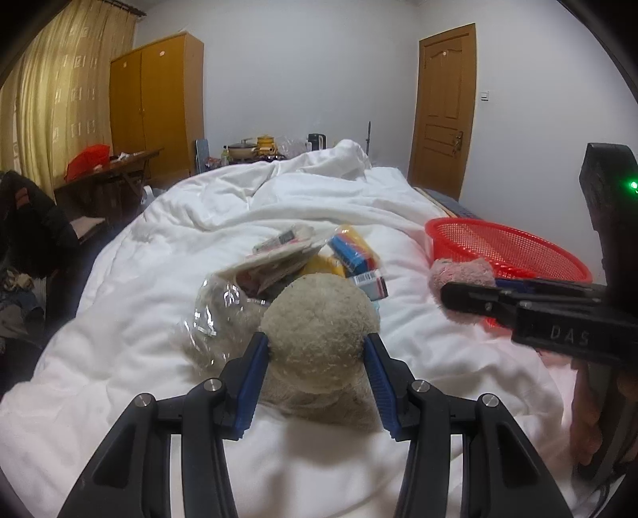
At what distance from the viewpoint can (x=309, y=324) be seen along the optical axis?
0.373ft

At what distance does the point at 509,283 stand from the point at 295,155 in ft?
7.078

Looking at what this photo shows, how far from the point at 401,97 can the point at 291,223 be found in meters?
2.613

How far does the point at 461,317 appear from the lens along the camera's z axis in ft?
0.471

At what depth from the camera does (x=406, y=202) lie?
629 mm

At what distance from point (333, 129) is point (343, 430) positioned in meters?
2.582

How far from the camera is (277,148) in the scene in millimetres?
2041

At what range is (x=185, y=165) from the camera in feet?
5.974

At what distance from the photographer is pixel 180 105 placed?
147.2 cm

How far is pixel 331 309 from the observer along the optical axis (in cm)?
11.8

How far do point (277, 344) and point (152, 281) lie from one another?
0.212 meters

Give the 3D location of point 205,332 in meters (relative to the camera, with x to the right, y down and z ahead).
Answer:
(-0.085, 0.045, 0.174)

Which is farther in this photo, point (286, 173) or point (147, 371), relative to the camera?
point (286, 173)

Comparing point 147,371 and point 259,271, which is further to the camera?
point 259,271

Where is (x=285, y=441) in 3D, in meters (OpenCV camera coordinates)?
(-0.021, 0.119, 0.144)

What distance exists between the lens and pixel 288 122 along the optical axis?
2099mm

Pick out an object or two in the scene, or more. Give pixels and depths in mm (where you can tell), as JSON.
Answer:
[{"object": "white duvet", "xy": [140, 278], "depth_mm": 254}, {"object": "pink toy", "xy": [463, 274], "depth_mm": 146}, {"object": "cream plush toy", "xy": [319, 319], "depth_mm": 115}, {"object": "clear plastic bag", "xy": [215, 315]}, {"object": "red mesh basket", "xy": [510, 246]}]

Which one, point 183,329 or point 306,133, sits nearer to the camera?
point 183,329
